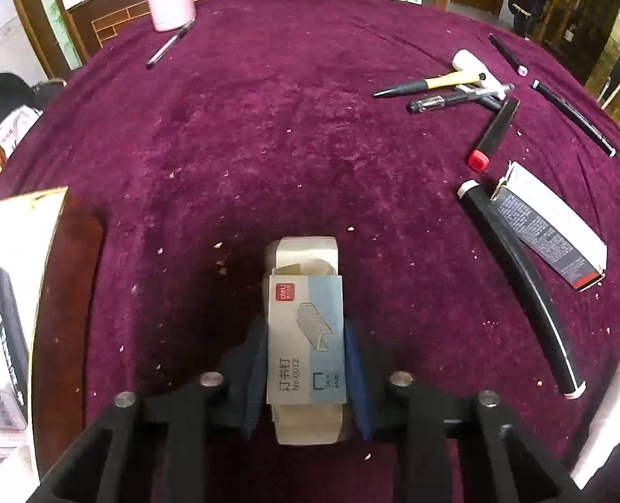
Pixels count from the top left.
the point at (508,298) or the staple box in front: The staple box
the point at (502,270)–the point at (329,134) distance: 13.9 cm
